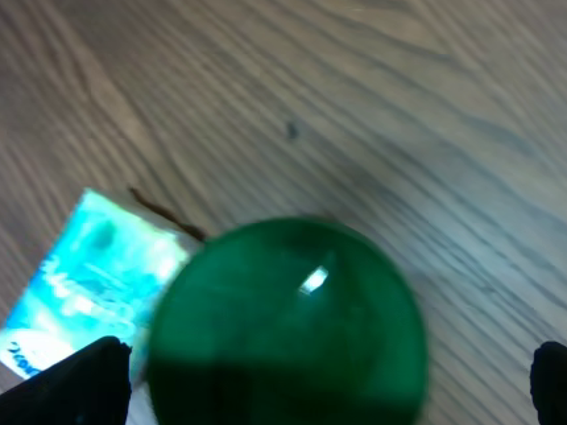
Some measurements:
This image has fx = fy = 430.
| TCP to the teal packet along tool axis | 0.062 m |
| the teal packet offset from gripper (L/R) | 0.082 m left |
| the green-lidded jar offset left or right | 0.012 m left |
